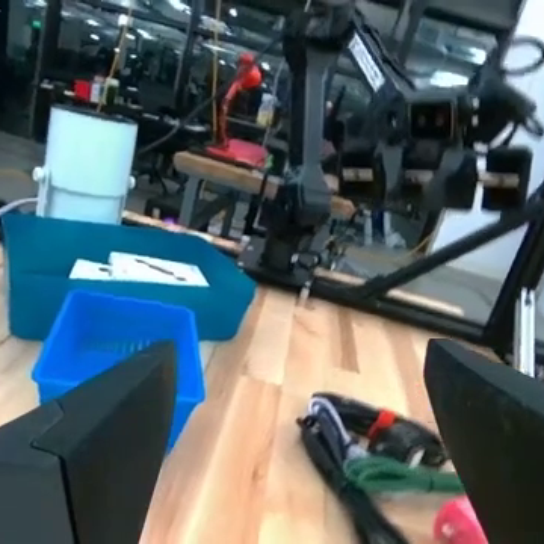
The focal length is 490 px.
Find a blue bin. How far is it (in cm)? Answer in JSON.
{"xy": [44, 242], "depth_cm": 58.8}
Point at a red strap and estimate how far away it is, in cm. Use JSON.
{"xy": [384, 417], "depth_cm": 44.2}
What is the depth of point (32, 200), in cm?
67.4
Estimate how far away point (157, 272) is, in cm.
60.6
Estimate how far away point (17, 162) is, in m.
4.334
